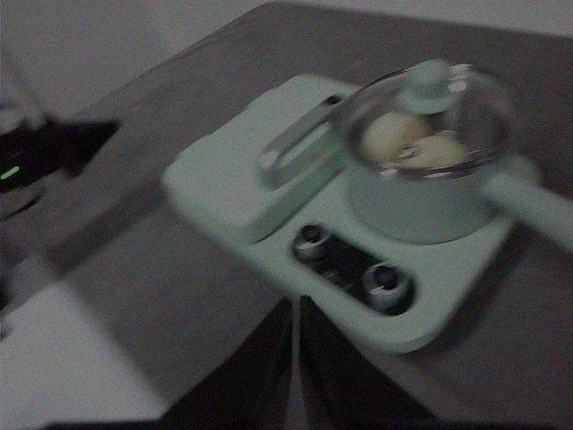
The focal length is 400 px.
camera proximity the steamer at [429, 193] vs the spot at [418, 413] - the spot at [418, 413]
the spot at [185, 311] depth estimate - 443 millimetres
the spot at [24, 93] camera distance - 1340 millimetres
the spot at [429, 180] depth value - 320 millimetres
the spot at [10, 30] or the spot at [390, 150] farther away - the spot at [10, 30]
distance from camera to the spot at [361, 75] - 712 millimetres
